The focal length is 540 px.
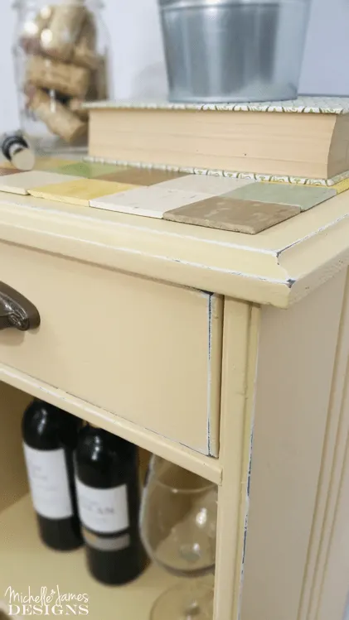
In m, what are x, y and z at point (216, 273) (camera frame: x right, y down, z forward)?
(0.02, -0.02, 0.28)

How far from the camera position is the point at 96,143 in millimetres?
533

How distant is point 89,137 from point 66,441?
33 centimetres

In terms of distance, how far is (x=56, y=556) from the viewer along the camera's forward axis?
0.67 meters

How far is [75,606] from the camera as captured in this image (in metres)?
0.59

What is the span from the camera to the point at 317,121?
0.40 m

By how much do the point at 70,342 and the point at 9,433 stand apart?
354mm

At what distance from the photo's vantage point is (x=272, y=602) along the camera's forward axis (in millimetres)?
424

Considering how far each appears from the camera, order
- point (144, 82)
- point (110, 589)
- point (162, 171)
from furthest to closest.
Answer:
point (144, 82)
point (110, 589)
point (162, 171)

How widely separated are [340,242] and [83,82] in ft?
1.27

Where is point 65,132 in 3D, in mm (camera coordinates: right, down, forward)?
(-115, -189, 575)

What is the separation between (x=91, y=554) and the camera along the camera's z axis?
0.61m

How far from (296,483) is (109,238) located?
0.75ft

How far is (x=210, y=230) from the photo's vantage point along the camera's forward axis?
0.31 metres

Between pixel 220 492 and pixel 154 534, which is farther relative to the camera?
pixel 154 534

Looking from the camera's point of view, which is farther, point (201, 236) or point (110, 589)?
point (110, 589)

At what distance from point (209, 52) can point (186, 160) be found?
0.09m

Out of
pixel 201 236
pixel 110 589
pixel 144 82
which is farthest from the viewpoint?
pixel 144 82

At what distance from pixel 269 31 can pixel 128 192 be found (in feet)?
0.58

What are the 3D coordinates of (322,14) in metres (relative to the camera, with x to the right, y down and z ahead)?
(0.15, -0.31, 0.56)

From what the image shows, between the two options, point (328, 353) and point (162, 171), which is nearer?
point (328, 353)

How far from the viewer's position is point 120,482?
558mm

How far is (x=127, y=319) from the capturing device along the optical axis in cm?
34
